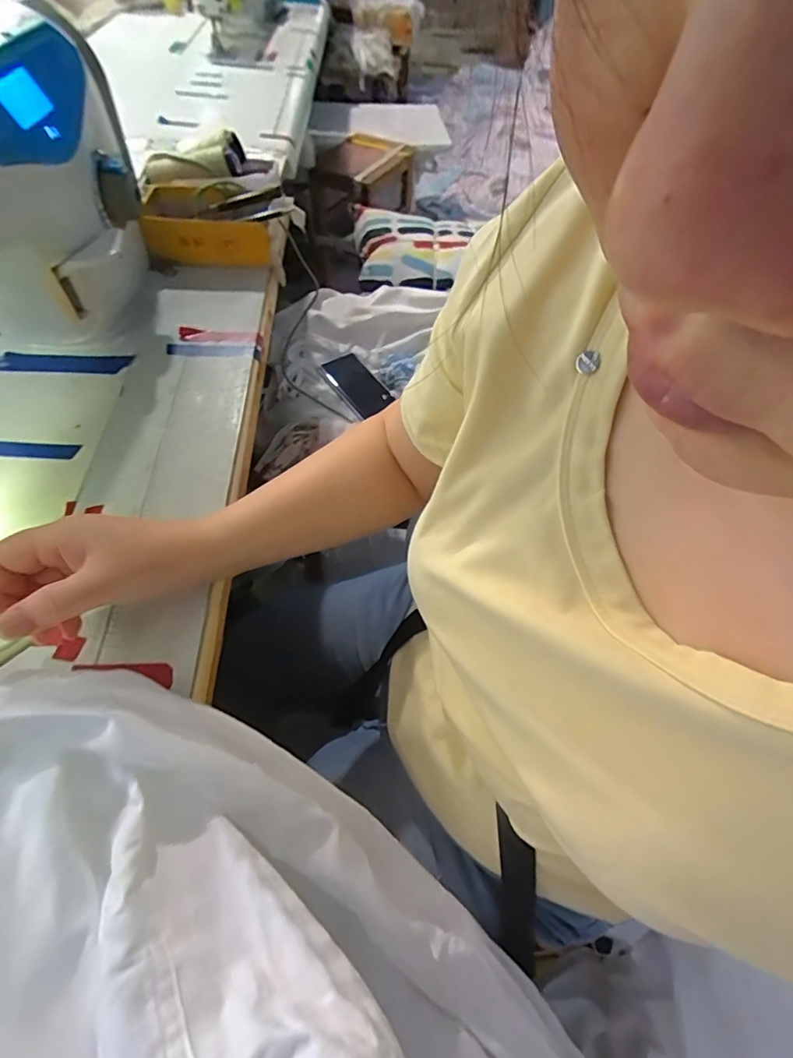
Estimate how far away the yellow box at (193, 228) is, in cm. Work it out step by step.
Endpoints: (139, 224), (264, 225)
True span ~ 15.3 cm
Span in the image = sqrt((264 - 139)**2 + (225 - 224)**2) = 125 px
Focal length ~ 490 px
Depth = focal length * true span / span in the image = 490 * 15.3 / 125 = 60.0 cm
